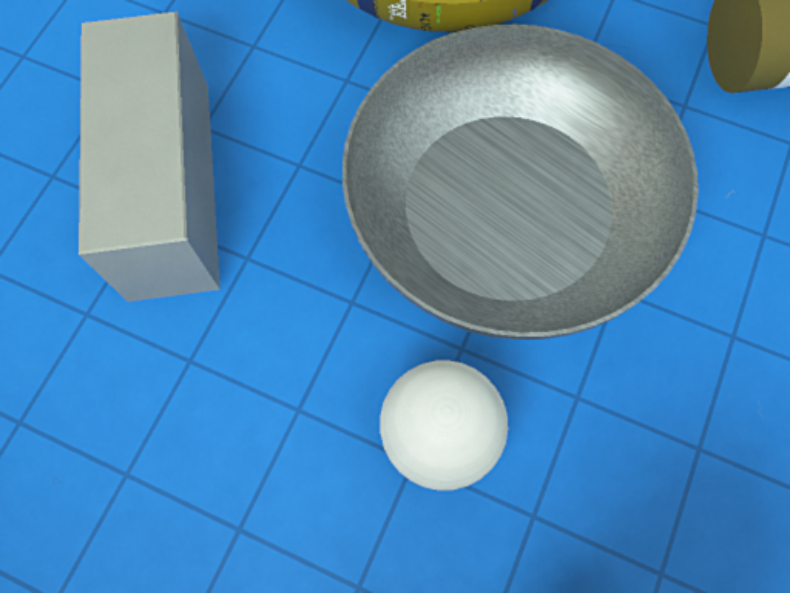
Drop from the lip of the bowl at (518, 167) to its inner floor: 2.8cm
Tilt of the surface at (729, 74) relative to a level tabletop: 90 deg
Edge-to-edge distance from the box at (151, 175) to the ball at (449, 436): 8.1cm
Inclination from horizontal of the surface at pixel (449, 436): 21 deg
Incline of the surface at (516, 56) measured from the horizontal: 59 deg
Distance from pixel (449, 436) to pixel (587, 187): 12.5cm
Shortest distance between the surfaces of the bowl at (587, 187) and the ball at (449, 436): 1.1cm
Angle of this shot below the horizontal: 70 deg
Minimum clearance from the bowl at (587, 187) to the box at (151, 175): 5.3cm
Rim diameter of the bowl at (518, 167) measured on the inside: 12.4cm
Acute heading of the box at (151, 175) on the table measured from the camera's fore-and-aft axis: 6 deg
